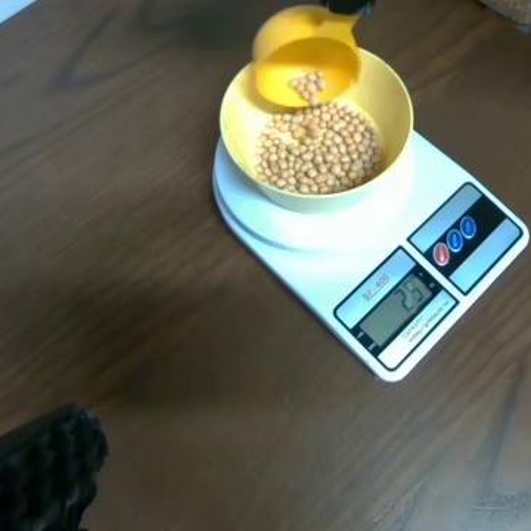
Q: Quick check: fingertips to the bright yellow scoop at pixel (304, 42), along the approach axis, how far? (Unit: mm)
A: 228 mm.
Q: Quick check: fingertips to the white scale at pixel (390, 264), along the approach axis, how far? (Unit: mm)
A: 220 mm.
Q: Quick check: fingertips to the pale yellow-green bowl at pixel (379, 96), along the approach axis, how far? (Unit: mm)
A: 265 mm.
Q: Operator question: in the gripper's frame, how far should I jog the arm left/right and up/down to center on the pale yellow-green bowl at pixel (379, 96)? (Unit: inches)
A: 1.3 in right and 1.3 in up.
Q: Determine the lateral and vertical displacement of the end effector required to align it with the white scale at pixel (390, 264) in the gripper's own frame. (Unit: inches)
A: 1.6 in right and 2.7 in down.
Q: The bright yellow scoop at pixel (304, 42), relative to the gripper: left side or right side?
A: Left.
